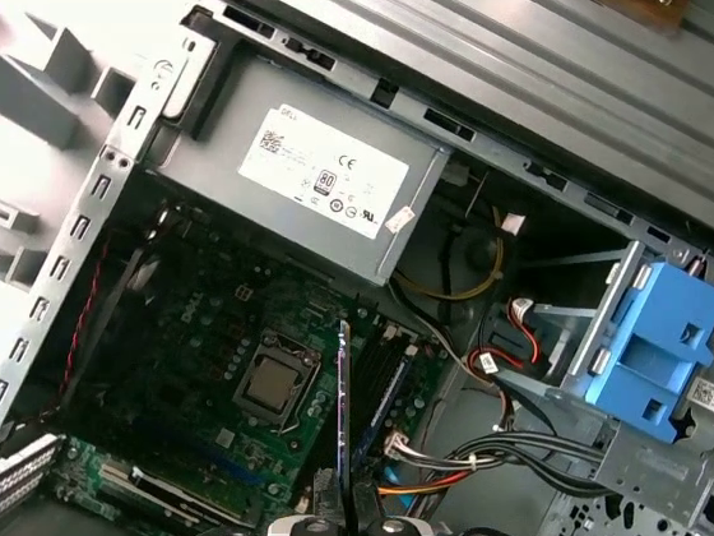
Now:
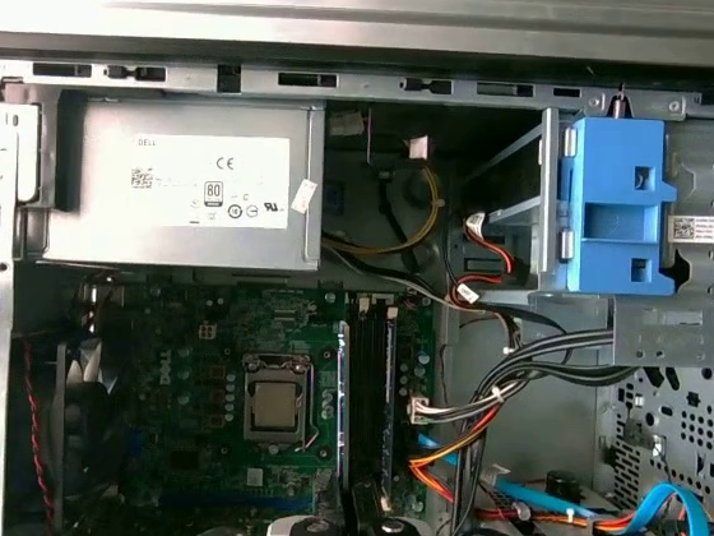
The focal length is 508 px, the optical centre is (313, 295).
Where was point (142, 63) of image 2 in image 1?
[318, 47]
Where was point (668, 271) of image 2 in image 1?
[676, 422]
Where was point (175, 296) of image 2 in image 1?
[228, 249]
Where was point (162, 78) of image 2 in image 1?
[328, 67]
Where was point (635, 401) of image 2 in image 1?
[585, 523]
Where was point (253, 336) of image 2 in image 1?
[280, 315]
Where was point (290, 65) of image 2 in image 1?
[440, 106]
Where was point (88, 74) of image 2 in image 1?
[268, 35]
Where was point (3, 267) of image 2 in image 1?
[123, 163]
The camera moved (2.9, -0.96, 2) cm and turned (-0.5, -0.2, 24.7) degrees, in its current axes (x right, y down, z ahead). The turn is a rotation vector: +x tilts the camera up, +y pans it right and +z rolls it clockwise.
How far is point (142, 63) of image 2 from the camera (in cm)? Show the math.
Same point in image 1: (318, 47)
Lens distortion: small
With the camera's turn undone = (318, 47) rotated by (0.5, 0.2, -24.7) degrees = (214, 62)
Shift in x = 214 − 142 = 72 px
Pixels from centre = 214 − 313 = -99 px
Depth = (focal length × move right − pixels from centre × move ahead) / shift = (508 × 2.9 − (-99) × 2) / 72 = (1473.2 − (-198)) / 72 = 1671.2 / 72 = 23.2 cm
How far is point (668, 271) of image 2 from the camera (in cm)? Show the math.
Same point in image 1: (676, 422)
Lens distortion: small
With the camera's turn undone = (676, 422) rotated by (0.5, 0.2, -24.7) degrees = (697, 254)
Shift in x = 697 − 668 = 29 px
Pixels from centre = 697 − 313 = 384 px
Depth = (focal length × move right − pixels from centre × move ahead) / shift = (508 × 2.9 − 384 × 2) / 29 = (1473.2 − 768) / 29 = 705.2 / 29 = 24.3 cm
